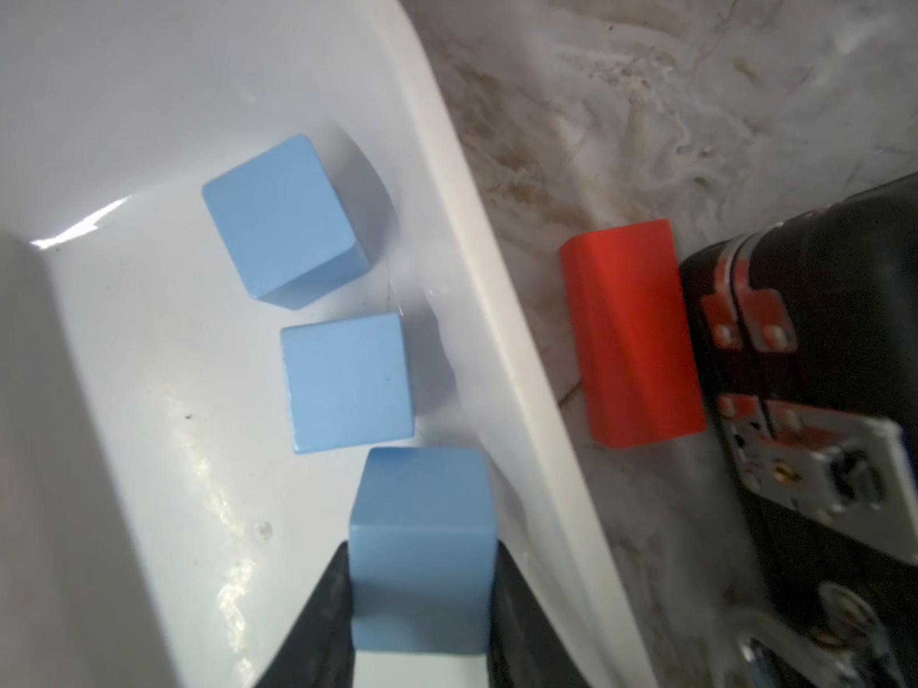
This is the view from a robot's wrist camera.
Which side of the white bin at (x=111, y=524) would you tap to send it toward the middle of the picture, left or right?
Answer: Left
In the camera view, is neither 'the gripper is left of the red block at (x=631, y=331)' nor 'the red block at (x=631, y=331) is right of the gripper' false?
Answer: Yes
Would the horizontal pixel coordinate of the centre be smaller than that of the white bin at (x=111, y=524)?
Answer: No
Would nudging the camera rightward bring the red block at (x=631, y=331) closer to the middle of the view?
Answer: Yes
